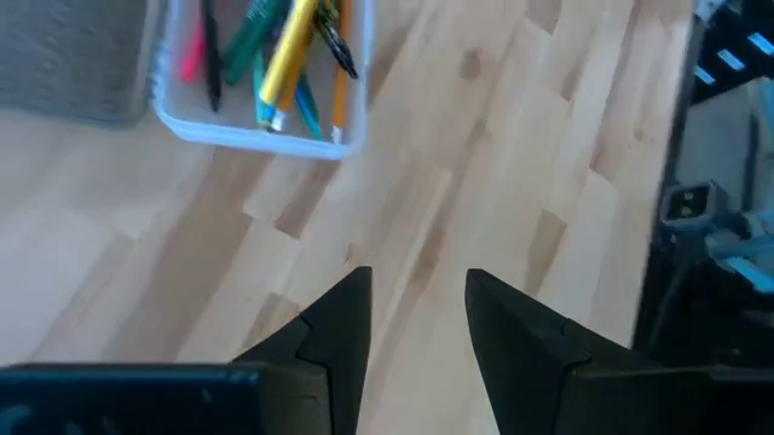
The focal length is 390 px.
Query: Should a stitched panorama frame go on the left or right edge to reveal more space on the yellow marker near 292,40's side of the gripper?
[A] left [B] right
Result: A
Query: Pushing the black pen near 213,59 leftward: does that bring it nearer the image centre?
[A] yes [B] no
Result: B
